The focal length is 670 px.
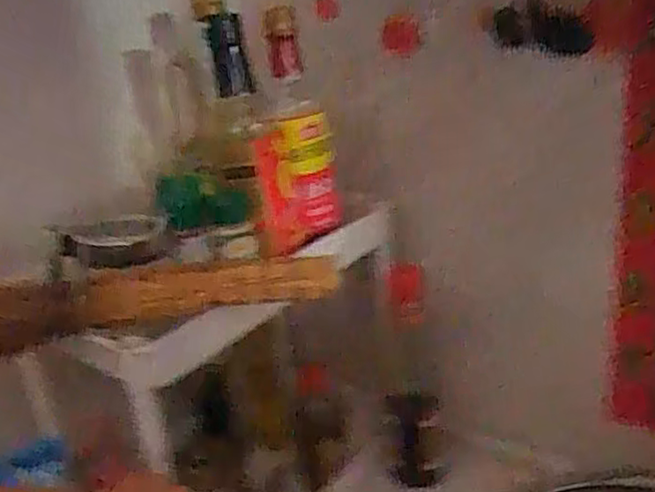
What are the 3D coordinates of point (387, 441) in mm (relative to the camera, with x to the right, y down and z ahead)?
(65, 214, 724)

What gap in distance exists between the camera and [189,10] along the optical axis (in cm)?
65.3

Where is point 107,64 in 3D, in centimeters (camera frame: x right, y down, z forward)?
(-22.1, -18.2, 66.7)

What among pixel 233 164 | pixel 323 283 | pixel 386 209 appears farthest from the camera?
pixel 386 209

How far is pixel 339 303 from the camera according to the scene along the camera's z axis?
66.4 cm

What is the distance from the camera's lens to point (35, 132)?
696 mm

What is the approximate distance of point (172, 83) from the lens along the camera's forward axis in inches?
25.99

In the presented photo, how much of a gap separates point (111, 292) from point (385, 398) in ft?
1.170

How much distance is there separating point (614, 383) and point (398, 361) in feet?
0.768

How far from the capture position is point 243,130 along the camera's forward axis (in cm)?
61.8

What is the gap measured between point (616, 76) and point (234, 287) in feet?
1.218

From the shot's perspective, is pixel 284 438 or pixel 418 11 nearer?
pixel 418 11

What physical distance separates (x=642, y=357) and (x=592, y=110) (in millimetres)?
233

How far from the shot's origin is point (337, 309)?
67.3cm

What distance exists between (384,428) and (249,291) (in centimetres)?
30.6

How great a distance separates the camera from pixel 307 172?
0.638 metres

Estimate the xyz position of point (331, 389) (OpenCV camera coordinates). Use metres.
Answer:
(0.003, 0.156, 0.718)

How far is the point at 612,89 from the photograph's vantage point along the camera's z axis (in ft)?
1.948

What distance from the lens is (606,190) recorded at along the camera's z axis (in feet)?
2.210

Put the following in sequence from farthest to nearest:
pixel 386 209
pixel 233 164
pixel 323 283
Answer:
pixel 386 209
pixel 233 164
pixel 323 283

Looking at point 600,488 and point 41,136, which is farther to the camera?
point 41,136

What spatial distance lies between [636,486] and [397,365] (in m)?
0.302

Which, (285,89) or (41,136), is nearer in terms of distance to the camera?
(285,89)
